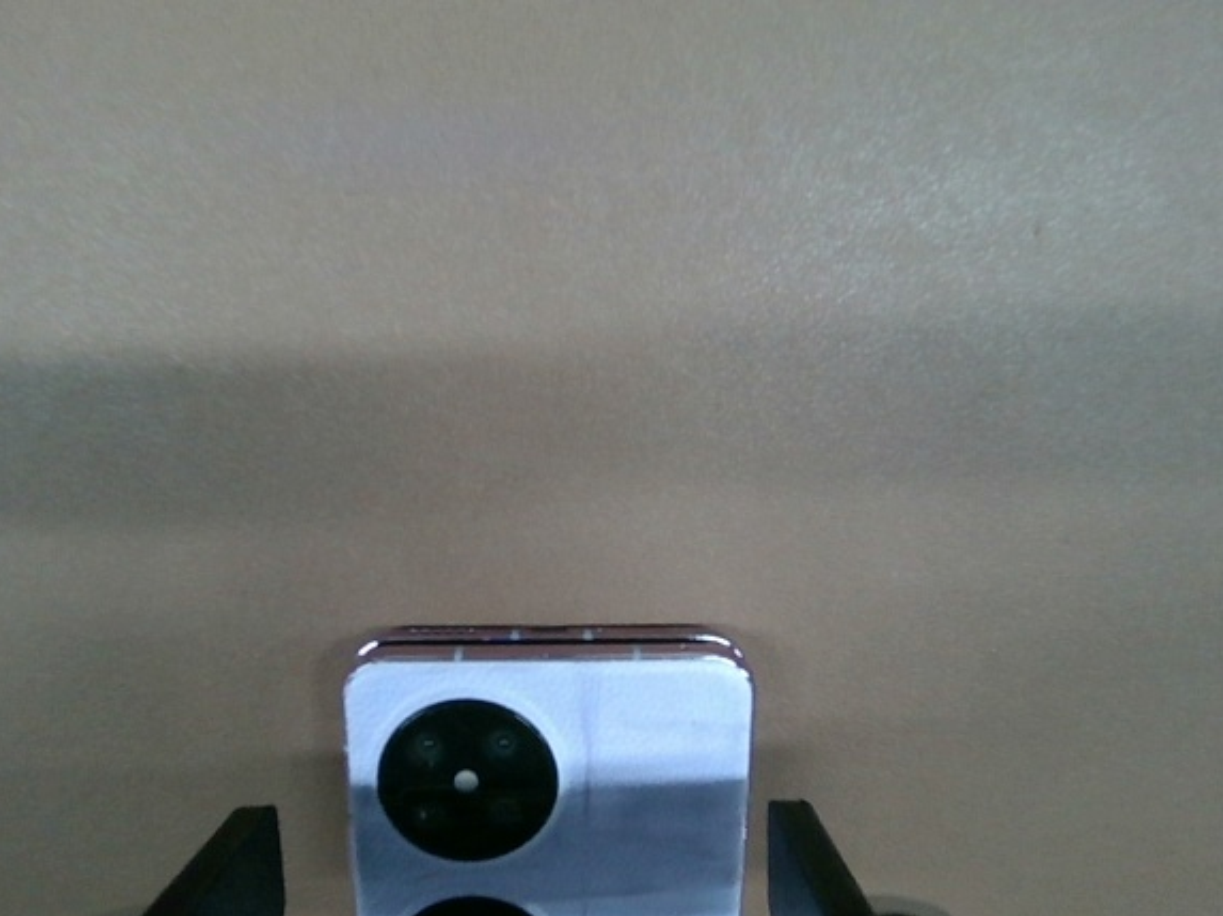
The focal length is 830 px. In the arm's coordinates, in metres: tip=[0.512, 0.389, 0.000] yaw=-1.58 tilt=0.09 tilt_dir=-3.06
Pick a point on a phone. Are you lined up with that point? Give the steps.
Phone: pixel (549, 835)
Spot straight below the gripper: (524, 816)
Offset right in the image ≈ 0.005 m
Offset up in the image ≈ 0.006 m (as if seen from straight overhead; perspective puts the point's pixel below the landing spot)
Image right, in the arm's axes = (cos(yaw), sin(yaw)) = (cos(-1.58), sin(-1.58)) = (-0.009, -1.000)
Image up, in the arm's axes = (-sin(yaw), cos(yaw)) = (1.000, -0.009)
Move = offset right * image right + offset up * image up = 0.005 * (-0.009, -1.000) + 0.006 * (1.000, -0.009) = (0.006, -0.005) m
New position = tip + move = (0.512, 0.389) + (0.006, -0.005) = (0.518, 0.384) m
Length of the move = sqrt(0.006^2 + (-0.005)^2) = 0.008 m
Lined up (within 0.02 m)? 0.008 < 0.02, so yes
